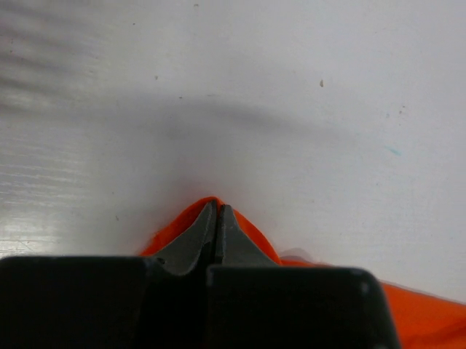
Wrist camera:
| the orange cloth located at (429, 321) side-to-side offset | right: 19.5cm |
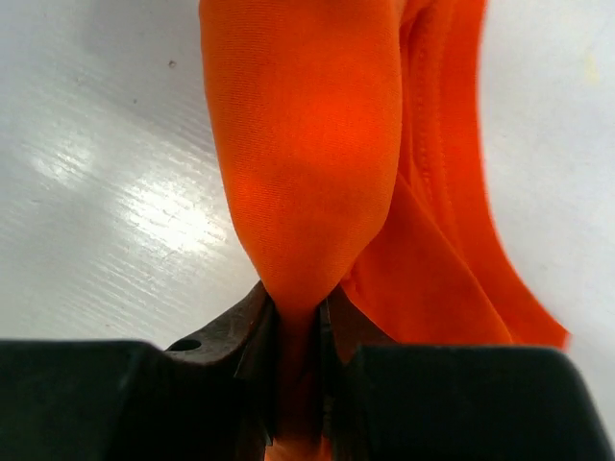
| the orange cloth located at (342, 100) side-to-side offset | right: 1.2cm |
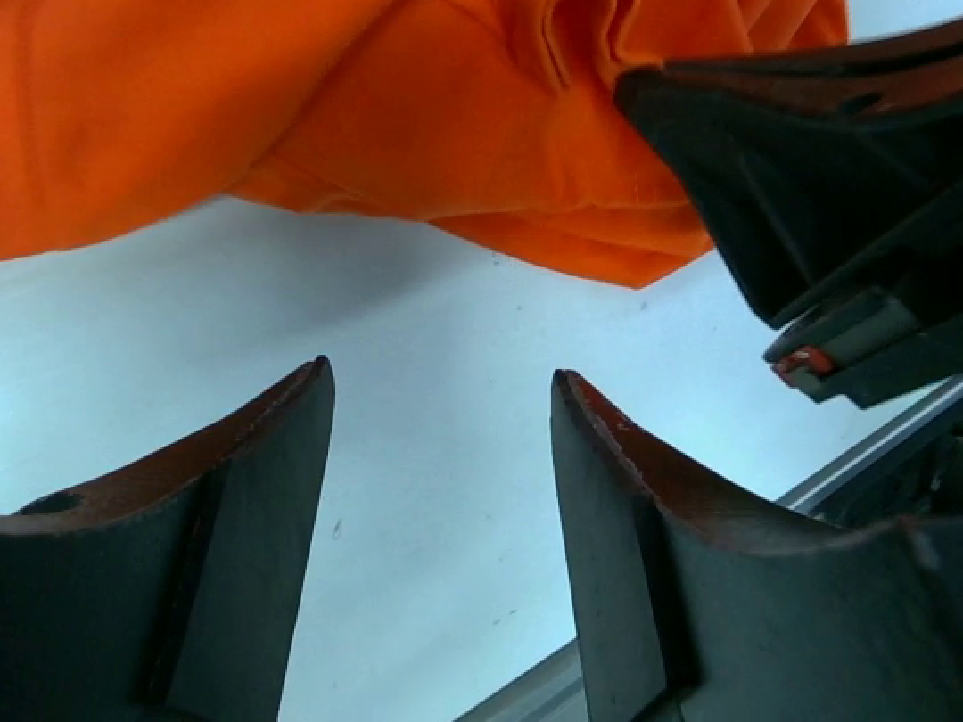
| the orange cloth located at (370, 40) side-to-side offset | left: 2.1cm |
